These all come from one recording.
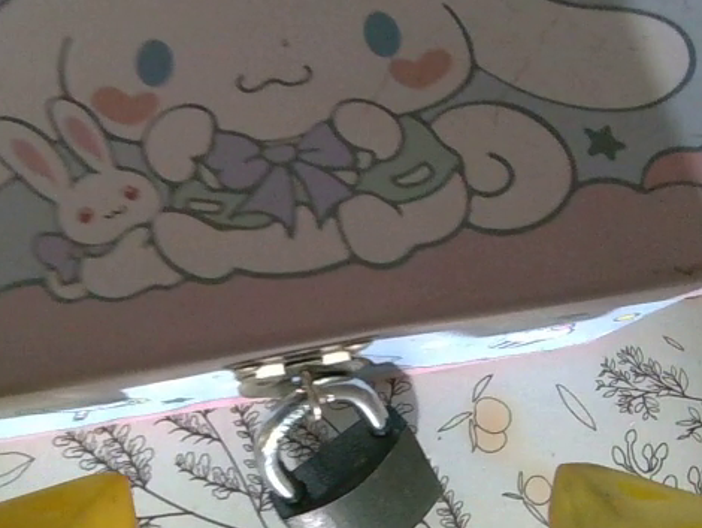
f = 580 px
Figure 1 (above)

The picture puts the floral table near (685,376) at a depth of 15.2 centimetres.
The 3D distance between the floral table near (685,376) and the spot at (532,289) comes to 10.0 centimetres.
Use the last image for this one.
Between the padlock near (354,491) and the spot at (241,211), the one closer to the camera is the spot at (241,211).
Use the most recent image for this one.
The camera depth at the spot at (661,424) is 14.8 centimetres.
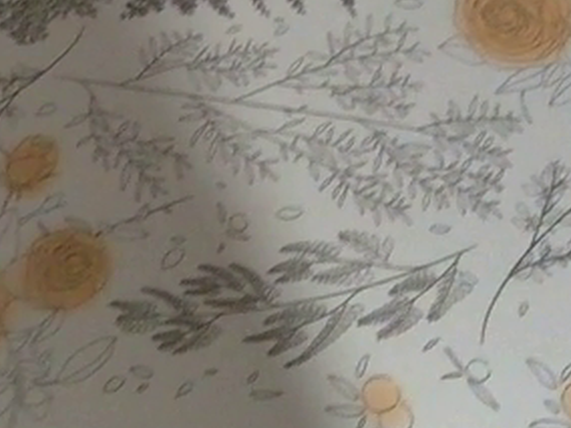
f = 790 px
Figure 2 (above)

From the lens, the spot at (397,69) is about 27.2 centimetres away.
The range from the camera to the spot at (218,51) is 27.4 centimetres.
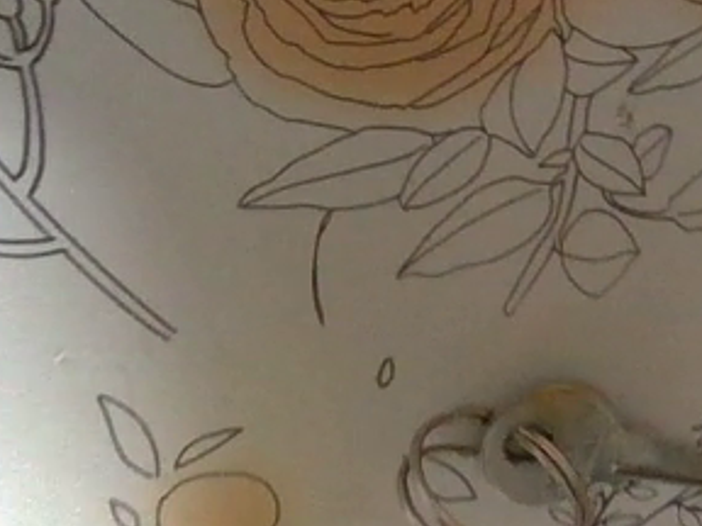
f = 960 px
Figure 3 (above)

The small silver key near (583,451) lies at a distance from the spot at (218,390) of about 4.2 centimetres.
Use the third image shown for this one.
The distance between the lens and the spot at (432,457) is 10.7 centimetres.
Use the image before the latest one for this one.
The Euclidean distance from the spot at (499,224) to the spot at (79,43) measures 15.7 centimetres.
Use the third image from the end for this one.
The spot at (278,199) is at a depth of 8.1 centimetres.
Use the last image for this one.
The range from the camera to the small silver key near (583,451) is 10.8 centimetres.
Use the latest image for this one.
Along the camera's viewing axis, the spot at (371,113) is 9.5 centimetres out.
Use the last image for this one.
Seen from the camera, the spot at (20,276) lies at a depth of 9.7 centimetres.
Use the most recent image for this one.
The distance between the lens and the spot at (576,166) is 9.8 centimetres.
